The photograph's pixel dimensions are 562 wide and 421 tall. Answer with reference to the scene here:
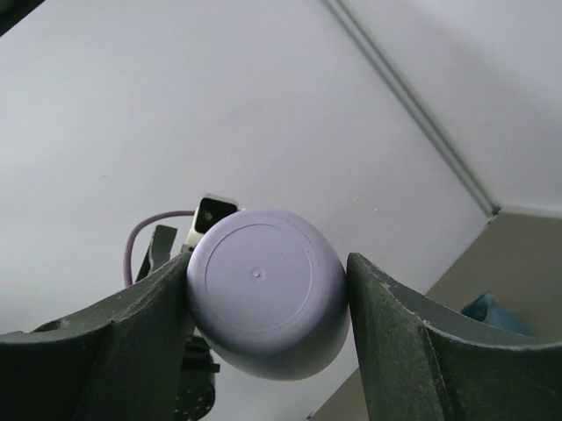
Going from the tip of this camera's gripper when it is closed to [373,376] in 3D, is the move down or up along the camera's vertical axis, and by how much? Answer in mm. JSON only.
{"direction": "down", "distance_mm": 30}

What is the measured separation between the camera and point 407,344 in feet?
0.258

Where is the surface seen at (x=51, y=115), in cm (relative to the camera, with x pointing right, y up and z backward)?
(-41.7, 17.8, -61.8)

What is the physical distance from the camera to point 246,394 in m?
0.765

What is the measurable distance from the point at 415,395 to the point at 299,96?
2.284 feet

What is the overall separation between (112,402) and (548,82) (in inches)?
25.73

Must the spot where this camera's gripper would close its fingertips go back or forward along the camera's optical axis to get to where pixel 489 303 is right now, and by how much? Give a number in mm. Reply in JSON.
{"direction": "forward", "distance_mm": 369}

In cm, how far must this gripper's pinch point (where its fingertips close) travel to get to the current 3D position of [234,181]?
56.7

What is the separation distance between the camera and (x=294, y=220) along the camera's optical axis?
12.3 cm

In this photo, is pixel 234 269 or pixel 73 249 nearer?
pixel 234 269

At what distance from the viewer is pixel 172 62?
651 millimetres

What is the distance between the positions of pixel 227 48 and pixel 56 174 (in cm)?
40.1

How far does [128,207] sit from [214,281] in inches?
24.18

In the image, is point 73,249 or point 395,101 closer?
point 73,249

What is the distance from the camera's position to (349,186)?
758 millimetres

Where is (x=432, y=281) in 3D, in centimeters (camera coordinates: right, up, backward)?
(35.6, -15.9, -80.4)

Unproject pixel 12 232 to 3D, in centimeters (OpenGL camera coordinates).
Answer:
(-49.5, -3.6, -62.7)

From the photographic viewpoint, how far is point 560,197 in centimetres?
64.5

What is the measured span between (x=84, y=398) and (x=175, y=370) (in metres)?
0.053

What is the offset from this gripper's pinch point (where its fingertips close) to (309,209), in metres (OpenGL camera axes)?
(0.066, 0.029, -0.596)

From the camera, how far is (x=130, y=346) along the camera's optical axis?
77mm

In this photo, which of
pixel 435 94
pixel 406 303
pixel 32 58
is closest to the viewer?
pixel 406 303

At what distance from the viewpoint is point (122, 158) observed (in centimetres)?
65.2

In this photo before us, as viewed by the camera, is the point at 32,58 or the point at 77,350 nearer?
the point at 77,350

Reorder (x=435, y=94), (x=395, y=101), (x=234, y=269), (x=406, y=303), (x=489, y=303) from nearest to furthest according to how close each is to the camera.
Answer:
1. (x=406, y=303)
2. (x=234, y=269)
3. (x=489, y=303)
4. (x=435, y=94)
5. (x=395, y=101)

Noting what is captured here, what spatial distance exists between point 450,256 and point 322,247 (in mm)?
816

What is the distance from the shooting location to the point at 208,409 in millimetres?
377
